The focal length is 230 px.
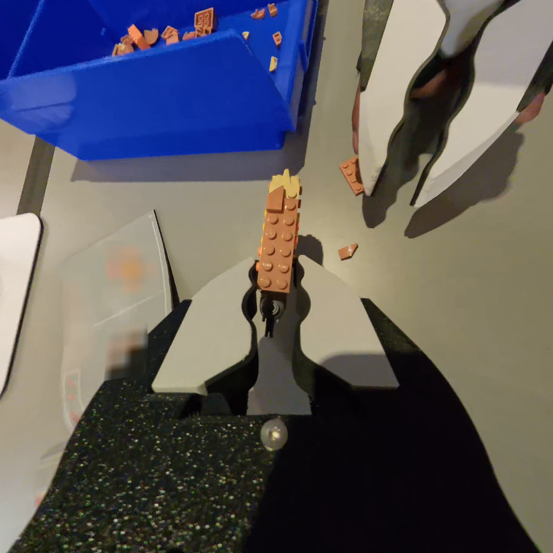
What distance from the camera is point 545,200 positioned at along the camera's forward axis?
0.510 feet

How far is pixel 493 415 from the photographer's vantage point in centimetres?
14.0

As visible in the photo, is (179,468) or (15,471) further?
(15,471)

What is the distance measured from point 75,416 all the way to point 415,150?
365 mm

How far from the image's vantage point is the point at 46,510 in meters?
0.043

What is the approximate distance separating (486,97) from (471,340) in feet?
0.444

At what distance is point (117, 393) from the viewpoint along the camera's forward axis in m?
0.062

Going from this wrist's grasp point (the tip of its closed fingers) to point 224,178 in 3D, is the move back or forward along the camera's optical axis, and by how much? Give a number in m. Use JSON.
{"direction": "forward", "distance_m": 0.088}

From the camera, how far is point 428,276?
0.541 ft

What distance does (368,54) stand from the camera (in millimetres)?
121

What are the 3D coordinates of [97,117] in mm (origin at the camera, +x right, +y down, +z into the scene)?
(-157, -140, 204)

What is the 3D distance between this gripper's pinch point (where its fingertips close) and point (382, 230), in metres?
0.094

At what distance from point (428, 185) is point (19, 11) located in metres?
0.419

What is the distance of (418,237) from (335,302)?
0.121 meters

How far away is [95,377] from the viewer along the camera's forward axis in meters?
0.211

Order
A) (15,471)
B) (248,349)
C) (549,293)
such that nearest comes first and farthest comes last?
(248,349)
(549,293)
(15,471)

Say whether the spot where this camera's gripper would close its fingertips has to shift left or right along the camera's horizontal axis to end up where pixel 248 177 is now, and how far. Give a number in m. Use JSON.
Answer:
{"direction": "left", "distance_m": 0.026}

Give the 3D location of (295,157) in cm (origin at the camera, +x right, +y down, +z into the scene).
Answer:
(1.8, -11.0, 21.5)

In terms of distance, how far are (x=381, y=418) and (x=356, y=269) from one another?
5.29 inches

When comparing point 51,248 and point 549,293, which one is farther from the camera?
point 51,248

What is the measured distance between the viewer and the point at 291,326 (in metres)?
0.183

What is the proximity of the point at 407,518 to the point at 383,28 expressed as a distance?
0.183 meters

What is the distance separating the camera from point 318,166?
0.677ft

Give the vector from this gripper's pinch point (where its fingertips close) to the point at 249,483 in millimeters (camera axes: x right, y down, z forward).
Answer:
(-4, 48, -101)

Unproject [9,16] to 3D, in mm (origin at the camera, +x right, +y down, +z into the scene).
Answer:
(-262, -255, 227)

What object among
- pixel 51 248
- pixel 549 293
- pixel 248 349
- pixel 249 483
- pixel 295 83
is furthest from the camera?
pixel 51 248
